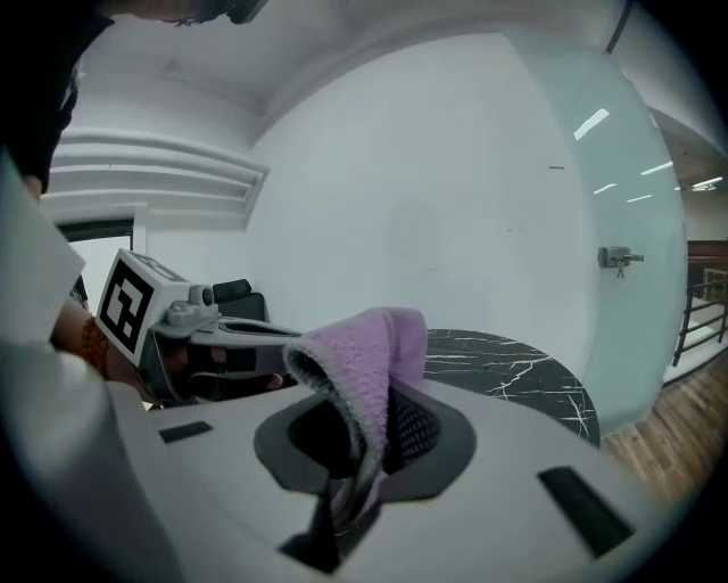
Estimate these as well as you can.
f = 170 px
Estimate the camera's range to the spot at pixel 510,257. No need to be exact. 59 centimetres
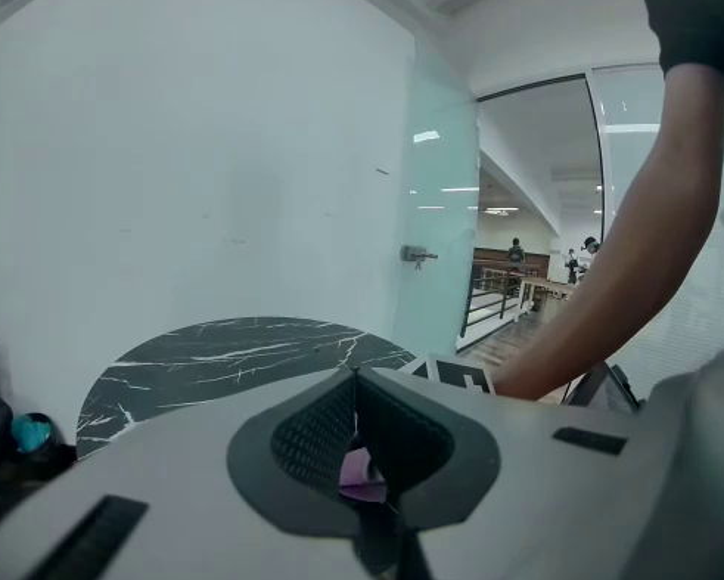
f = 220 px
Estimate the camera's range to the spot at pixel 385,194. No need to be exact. 105 centimetres
